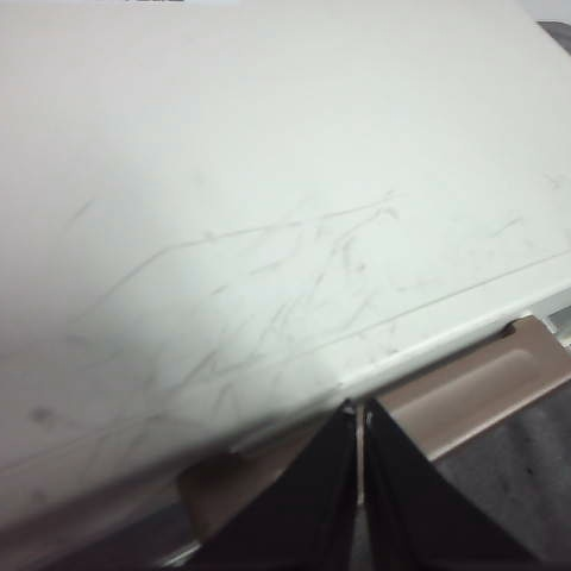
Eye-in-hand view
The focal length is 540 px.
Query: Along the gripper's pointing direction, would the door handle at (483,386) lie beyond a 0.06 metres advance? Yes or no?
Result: no
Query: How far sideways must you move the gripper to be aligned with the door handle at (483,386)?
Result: right: 0.039 metres
